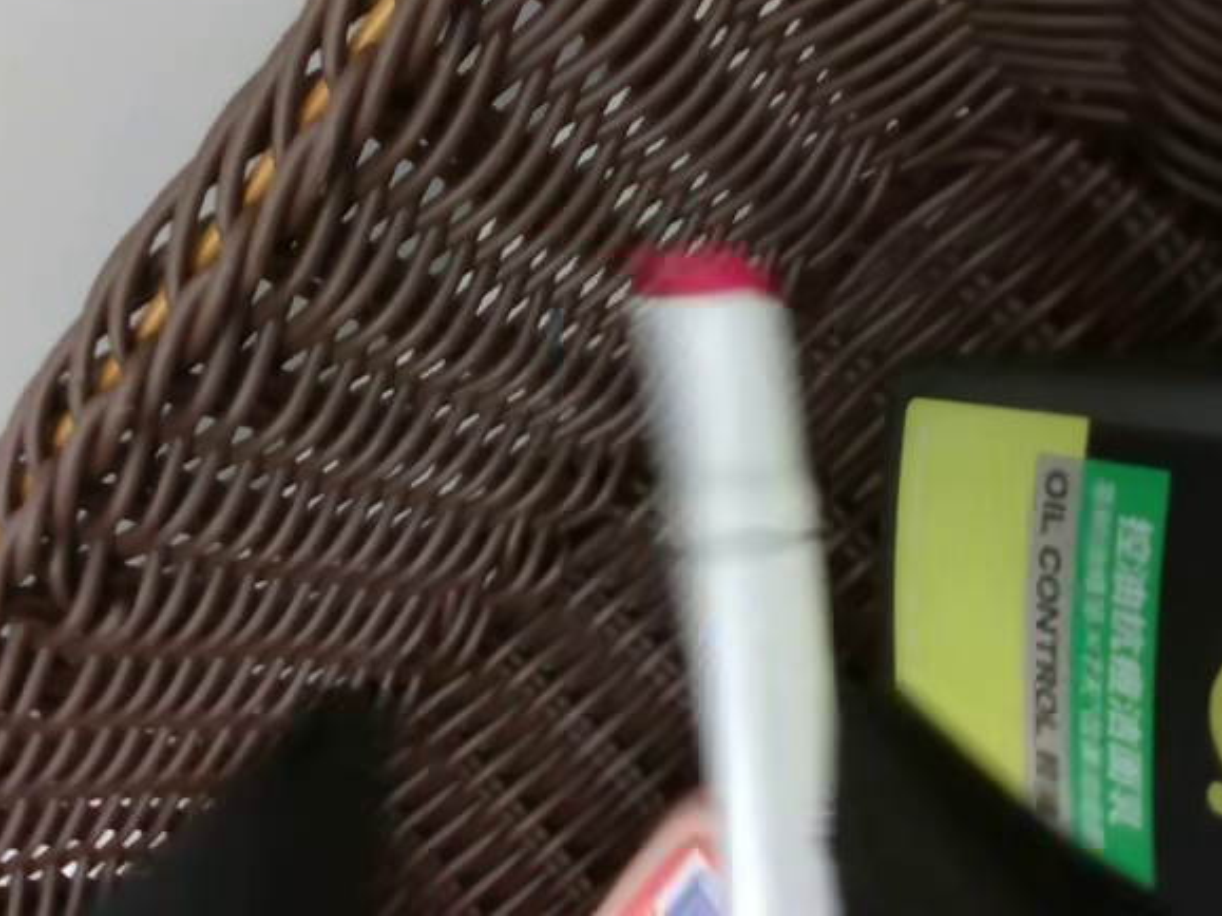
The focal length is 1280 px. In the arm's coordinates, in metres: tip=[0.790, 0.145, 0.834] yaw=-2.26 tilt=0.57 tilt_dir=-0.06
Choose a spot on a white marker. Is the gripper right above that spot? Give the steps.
White marker: pixel (733, 539)
Spot straight below the gripper: (741, 656)
Gap right in the image ≈ -0.001 m
Gap up in the image ≈ 0.016 m
Image right, in the arm's axes = (cos(yaw), sin(yaw)) = (cos(-2.26), sin(-2.26)) = (-0.636, -0.772)
Image up, in the arm's axes = (-sin(yaw), cos(yaw)) = (0.772, -0.636)
Move = gap right * image right + gap up * image up = -0.001 * (-0.636, -0.772) + 0.016 * (0.772, -0.636) = (0.013, -0.009) m
New position = tip + move = (0.790, 0.145) + (0.013, -0.009) = (0.803, 0.136) m
Length of the move = sqrt(0.013^2 + (-0.009)^2) = 0.016 m
Lined up (within 0.02 m)? 0.016 < 0.02, so yes
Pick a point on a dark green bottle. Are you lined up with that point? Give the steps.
Dark green bottle: pixel (1071, 665)
Spot straight below the gripper: (741, 656)
Gap right in the image ≈ 0.042 m
Gap up in the image ≈ 0.005 m
Image right, in the arm's axes = (cos(yaw), sin(yaw)) = (cos(-2.26), sin(-2.26)) = (-0.636, -0.772)
Image up, in the arm's axes = (-sin(yaw), cos(yaw)) = (0.772, -0.636)
Move = gap right * image right + gap up * image up = 0.042 * (-0.636, -0.772) + 0.005 * (0.772, -0.636) = (-0.023, -0.036) m
New position = tip + move = (0.790, 0.145) + (-0.023, -0.036) = (0.767, 0.109) m
Length of the move = sqrt((-0.023)^2 + (-0.036)^2) = 0.043 m
Lined up (within 0.02 m)? 0.043 >= 0.02, so no
